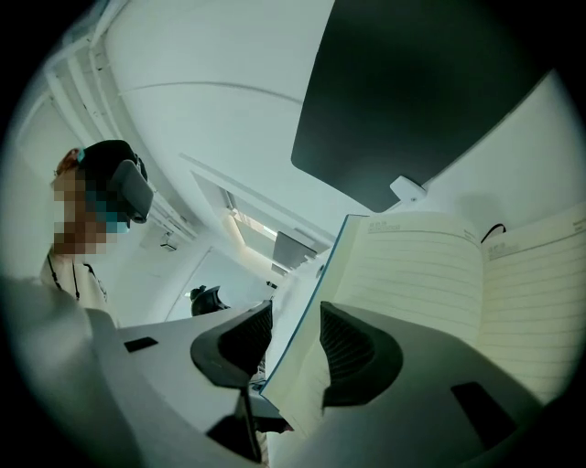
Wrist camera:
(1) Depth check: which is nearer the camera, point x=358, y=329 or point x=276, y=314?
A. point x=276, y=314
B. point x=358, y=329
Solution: B. point x=358, y=329
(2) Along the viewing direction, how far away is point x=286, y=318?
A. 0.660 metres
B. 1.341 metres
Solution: A. 0.660 metres
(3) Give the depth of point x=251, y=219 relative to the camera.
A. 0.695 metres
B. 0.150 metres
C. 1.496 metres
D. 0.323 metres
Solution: C. 1.496 metres
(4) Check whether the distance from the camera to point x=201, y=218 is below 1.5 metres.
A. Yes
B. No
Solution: B. No
